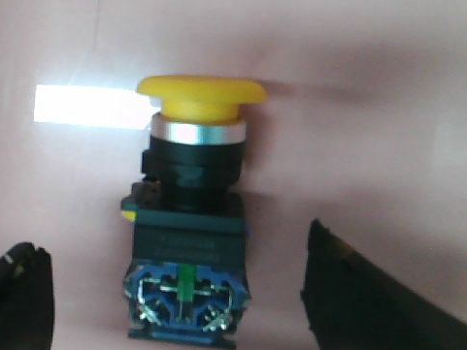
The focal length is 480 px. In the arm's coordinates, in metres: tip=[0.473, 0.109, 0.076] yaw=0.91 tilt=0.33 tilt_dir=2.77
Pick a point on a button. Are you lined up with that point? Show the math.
Button: at (190, 213)
Spot straight below the gripper: (183, 253)
Offset right in the picture ≈ 0.002 m
Offset up in the picture ≈ 0.012 m
Picture right, in the arm's axes = (cos(yaw), sin(yaw)) = (cos(0.91), sin(0.91)) = (0.614, 0.790)
Picture up, in the arm's axes = (-sin(yaw), cos(yaw)) = (-0.790, 0.614)
Move = offset right × picture right + offset up × picture up = 0.002 × (0.614, 0.790) + 0.012 × (-0.790, 0.614) = (-0.008, 0.009) m
Goal = tip + move = (0.473, 0.109) + (-0.008, 0.009) = (0.465, 0.118) m
Distance to move = √((-0.008)² + 0.009²) = 0.012 m
Lined up (within 0.02 m)? 0.012 < 0.02, so yes
